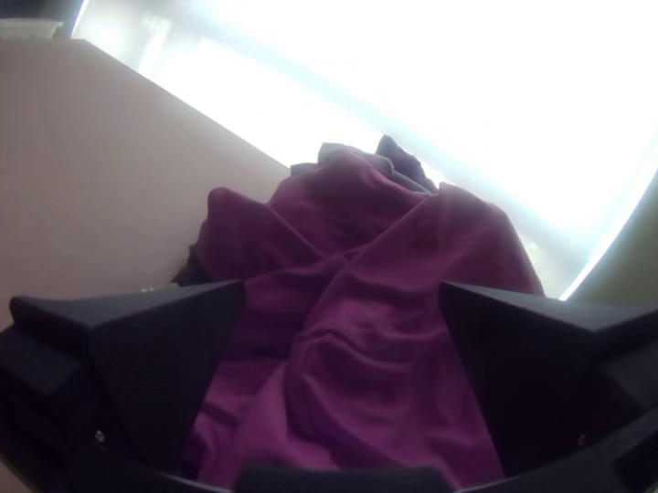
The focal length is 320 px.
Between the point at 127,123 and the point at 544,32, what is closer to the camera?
the point at 127,123

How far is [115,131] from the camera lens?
1.112 ft

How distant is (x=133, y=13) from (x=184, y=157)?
81.2 centimetres

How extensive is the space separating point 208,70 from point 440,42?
0.59m

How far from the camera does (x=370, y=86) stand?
631 mm

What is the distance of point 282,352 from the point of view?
0.610ft

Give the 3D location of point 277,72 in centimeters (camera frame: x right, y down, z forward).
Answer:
(-13.0, -41.6, 66.8)

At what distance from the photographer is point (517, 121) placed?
562mm

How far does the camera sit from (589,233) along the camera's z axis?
23.07 inches

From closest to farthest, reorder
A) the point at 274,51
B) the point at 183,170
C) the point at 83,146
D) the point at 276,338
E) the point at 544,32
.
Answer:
the point at 276,338 → the point at 83,146 → the point at 183,170 → the point at 544,32 → the point at 274,51

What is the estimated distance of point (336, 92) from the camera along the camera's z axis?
0.66 metres

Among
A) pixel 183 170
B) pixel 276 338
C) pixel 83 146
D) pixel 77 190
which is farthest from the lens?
pixel 183 170

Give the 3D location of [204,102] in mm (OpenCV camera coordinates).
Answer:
(-347, -381, 743)

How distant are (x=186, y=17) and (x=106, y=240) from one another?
2.603 ft

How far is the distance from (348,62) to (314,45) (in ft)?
0.31

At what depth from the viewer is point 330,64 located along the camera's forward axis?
0.63m

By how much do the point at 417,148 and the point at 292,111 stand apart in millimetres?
306

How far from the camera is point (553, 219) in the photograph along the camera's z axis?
611 mm

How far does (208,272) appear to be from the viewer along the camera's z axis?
0.686 feet

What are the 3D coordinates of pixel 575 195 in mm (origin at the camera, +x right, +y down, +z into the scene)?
(584, -102, 571)

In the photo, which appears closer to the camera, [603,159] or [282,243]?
[282,243]

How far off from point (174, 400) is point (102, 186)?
0.29 metres

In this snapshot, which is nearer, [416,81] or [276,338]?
[276,338]
